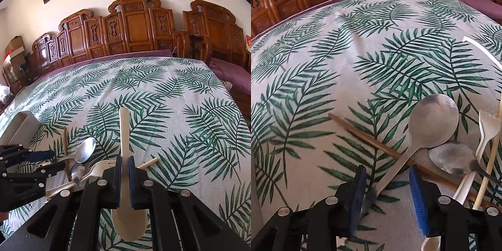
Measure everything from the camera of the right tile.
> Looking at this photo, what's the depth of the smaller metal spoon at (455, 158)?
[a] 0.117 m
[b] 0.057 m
a
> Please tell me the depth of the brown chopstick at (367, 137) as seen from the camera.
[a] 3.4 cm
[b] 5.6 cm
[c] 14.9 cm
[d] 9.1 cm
c
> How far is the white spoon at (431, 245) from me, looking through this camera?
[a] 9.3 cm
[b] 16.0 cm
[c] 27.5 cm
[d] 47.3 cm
a
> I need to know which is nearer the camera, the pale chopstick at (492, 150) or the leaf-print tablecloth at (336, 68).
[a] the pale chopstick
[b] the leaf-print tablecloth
a
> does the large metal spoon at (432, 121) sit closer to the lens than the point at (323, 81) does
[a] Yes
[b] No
a
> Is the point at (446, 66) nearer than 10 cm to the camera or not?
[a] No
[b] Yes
a
